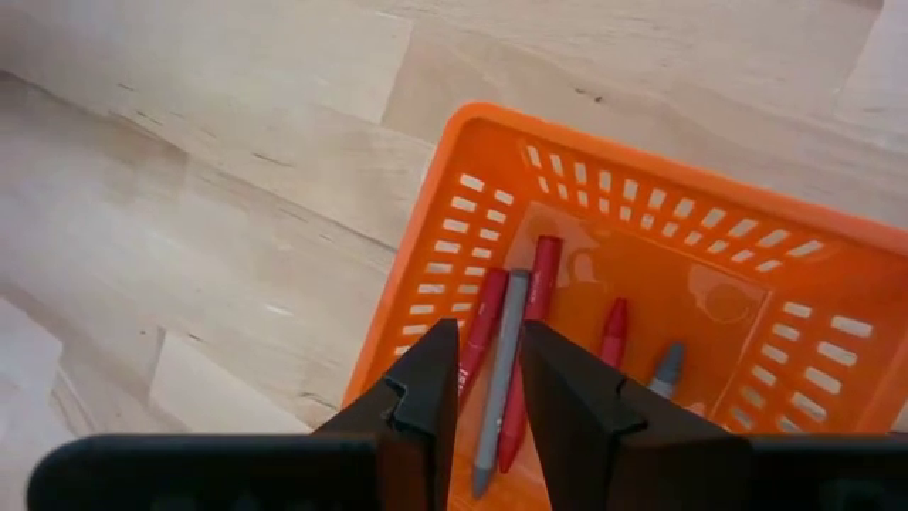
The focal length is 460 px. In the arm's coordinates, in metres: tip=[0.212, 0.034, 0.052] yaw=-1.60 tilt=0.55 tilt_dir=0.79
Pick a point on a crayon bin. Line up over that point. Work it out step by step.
Crayon bin: at (758, 276)
Where the gripper would land: (549, 312)
Gap right in the picture ≈ 0.064 m
Gap up in the picture ≈ 0.014 m
Picture right, in the arm's axes = (cos(yaw), sin(yaw)) = (cos(-1.60), sin(-1.60)) = (-0.029, -1.000)
Picture up, in the arm's axes = (-sin(yaw), cos(yaw)) = (1.000, -0.029)
Move = gap right × picture right + gap up × picture up = 0.064 × (-0.029, -1.000) + 0.014 × (1.000, -0.029) = (0.012, -0.064) m
Goal = tip + move = (0.212, 0.034) + (0.012, -0.064) = (0.224, -0.030) m
Distance to move = √(0.012² + (-0.064)²) = 0.065 m
Lined up already (within 0.02 m)? 0.065 ≥ 0.02, so no
